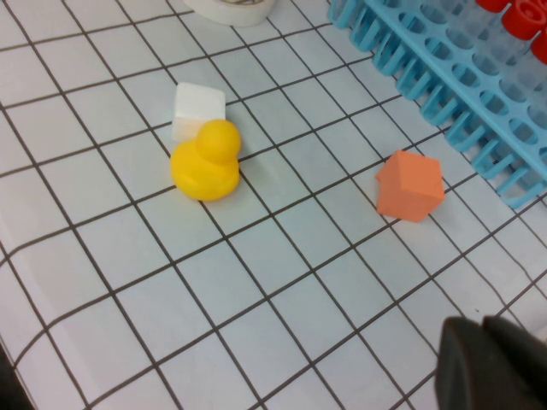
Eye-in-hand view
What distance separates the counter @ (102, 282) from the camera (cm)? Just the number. 30.0
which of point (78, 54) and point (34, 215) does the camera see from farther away point (78, 54)
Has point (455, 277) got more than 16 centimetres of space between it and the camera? yep
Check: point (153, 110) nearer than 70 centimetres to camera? yep
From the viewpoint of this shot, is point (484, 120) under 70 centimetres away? yep
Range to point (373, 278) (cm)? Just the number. 35.5
